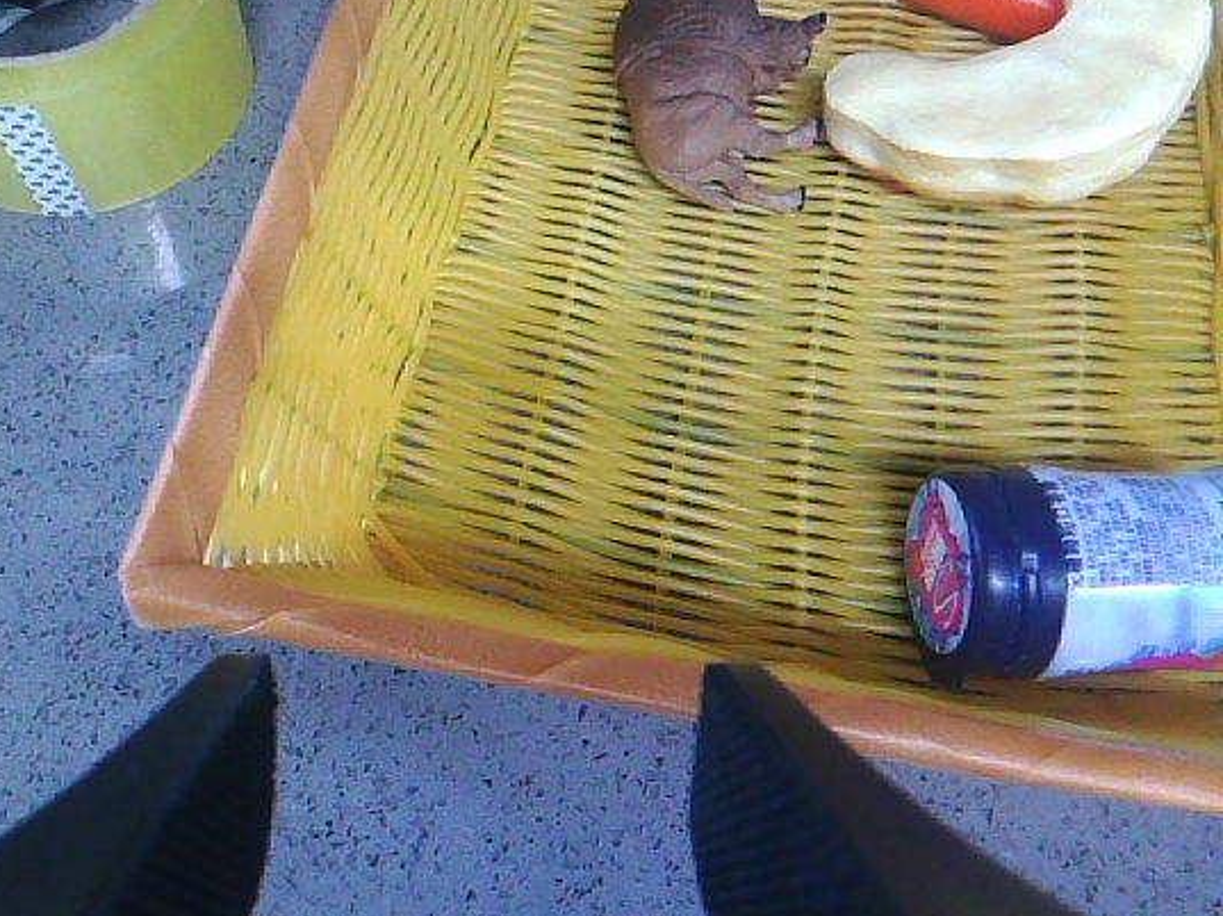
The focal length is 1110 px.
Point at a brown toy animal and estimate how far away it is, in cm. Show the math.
Location: (711, 74)
Endpoints: (618, 79), (789, 79)
Span in pixels = 789 - 618 = 171 px
Real span ≈ 4.5 cm
Depth = focal length × real span / span in pixels = 1110 × 4.5 / 171 = 29.2 cm
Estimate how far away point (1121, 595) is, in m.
0.20
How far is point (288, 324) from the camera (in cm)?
22.3
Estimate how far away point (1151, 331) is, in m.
0.28
